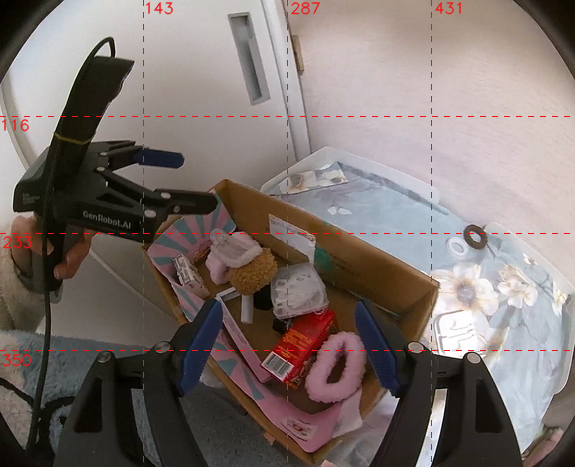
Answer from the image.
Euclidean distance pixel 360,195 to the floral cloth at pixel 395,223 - 8.4cm
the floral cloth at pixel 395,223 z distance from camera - 30.9cm
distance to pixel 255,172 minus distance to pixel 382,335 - 36.1cm
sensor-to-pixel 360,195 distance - 36.3cm
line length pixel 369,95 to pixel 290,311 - 35.2cm
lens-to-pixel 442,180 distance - 28.7cm
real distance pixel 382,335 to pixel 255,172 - 41.3cm
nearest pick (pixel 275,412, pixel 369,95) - pixel 275,412
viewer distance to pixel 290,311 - 20.5cm
